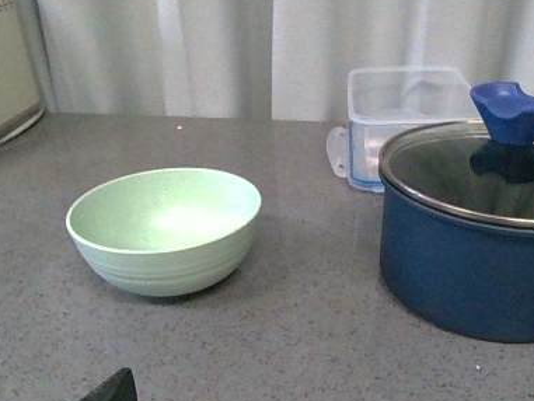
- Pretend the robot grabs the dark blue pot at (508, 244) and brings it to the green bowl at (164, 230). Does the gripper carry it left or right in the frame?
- left
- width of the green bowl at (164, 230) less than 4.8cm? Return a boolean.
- false
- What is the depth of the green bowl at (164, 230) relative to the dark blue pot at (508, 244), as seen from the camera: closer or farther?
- farther
